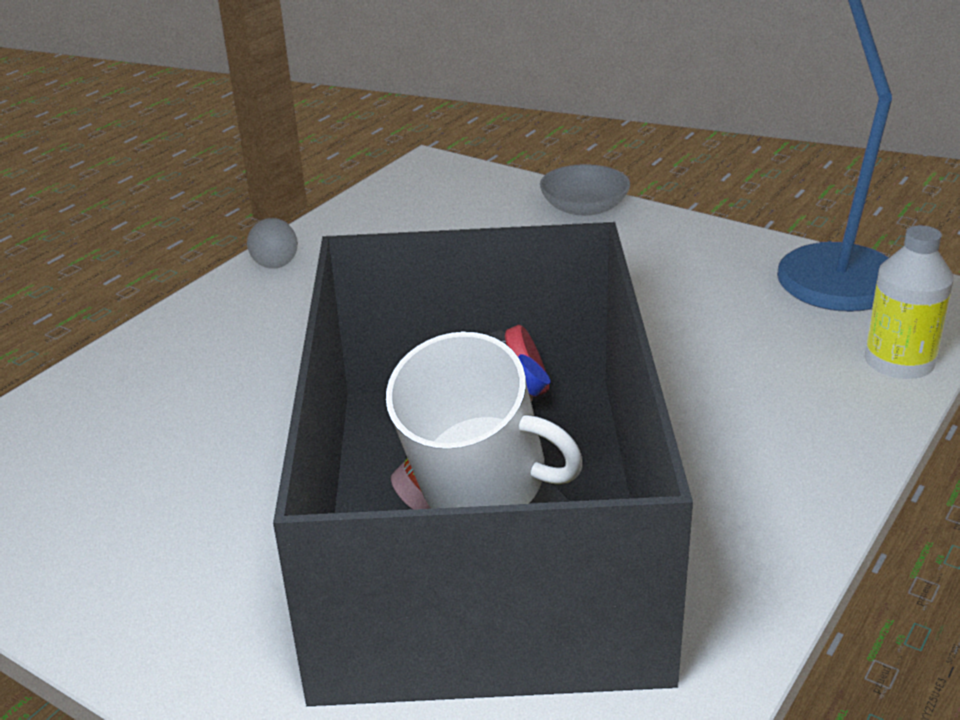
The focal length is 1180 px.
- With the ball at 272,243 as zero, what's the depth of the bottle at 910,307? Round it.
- roughly -23cm
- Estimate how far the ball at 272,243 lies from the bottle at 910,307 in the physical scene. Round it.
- roughly 67cm
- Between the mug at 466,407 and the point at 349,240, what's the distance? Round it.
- roughly 27cm
